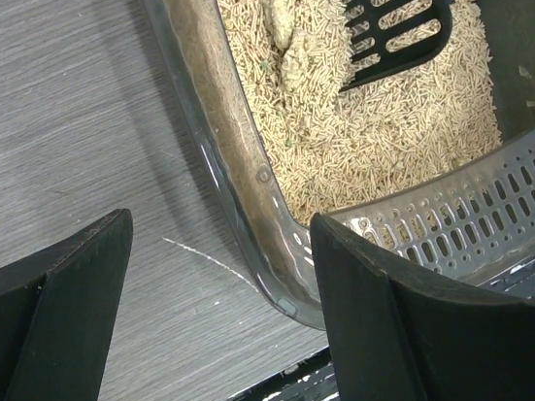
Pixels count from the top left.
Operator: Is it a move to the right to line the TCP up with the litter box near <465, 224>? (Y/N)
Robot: Y
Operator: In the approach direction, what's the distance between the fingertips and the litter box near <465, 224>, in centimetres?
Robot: ~3.8 centimetres
